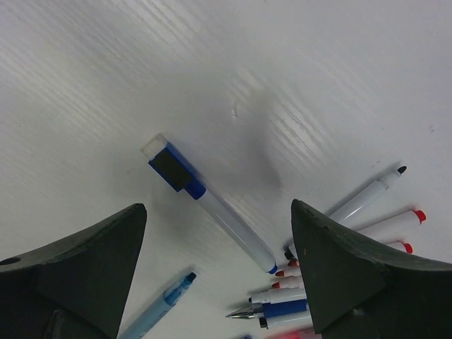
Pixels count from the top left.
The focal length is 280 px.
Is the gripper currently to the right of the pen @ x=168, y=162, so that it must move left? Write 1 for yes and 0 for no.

1

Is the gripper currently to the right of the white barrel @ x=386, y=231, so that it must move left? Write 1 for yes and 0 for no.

0

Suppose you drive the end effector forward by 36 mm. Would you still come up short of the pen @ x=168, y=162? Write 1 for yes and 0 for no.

0

